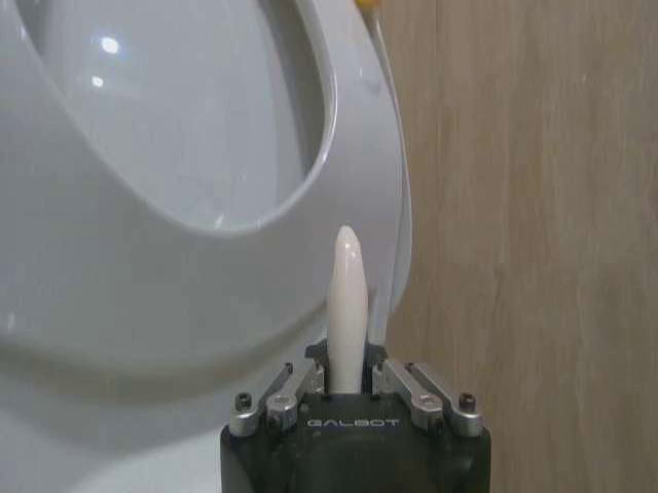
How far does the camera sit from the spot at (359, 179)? 0.284 meters
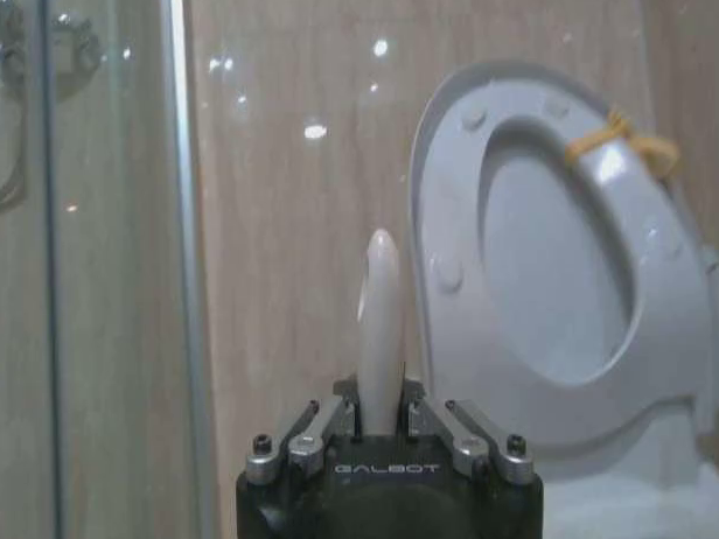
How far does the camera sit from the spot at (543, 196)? 0.598 meters
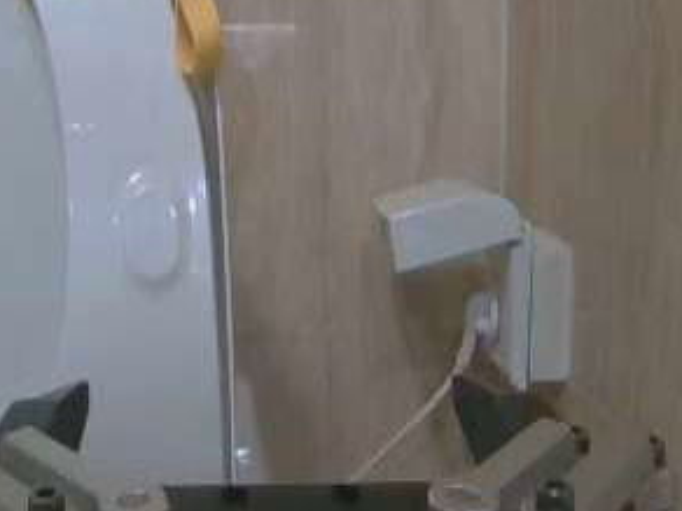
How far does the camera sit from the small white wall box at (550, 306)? 0.644 meters
